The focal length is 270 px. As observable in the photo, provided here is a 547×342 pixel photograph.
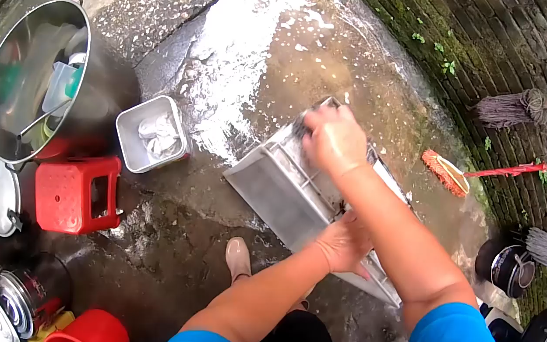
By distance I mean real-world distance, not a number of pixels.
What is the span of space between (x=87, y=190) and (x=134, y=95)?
0.415 meters

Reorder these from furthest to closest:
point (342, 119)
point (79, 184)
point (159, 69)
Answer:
1. point (159, 69)
2. point (79, 184)
3. point (342, 119)

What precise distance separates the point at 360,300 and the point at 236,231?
2.351 ft

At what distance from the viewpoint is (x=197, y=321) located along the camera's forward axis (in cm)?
27.2

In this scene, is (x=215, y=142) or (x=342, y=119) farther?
(x=215, y=142)

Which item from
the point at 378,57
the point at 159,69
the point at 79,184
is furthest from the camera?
the point at 378,57

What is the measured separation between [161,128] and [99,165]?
29.6cm

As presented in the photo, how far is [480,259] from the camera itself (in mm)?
1294

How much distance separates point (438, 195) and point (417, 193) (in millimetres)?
154

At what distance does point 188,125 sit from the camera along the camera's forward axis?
1.071 m

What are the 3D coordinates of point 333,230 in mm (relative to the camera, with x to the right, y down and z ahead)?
(99, 99, 435)

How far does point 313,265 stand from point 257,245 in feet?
2.464

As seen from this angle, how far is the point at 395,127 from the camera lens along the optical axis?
3.941 feet

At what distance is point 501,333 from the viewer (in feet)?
2.572

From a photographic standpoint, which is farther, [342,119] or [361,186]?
[342,119]

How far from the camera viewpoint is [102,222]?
0.901 m

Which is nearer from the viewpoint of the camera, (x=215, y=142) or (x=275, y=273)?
(x=275, y=273)

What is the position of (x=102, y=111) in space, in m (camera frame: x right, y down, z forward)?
(-0.574, -0.214, 0.761)

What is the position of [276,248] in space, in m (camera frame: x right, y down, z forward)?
(0.012, 0.333, 1.125)

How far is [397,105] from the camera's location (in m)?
1.192

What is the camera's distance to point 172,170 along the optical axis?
3.438ft

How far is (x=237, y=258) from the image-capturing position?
105.3cm

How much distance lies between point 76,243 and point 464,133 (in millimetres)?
2004
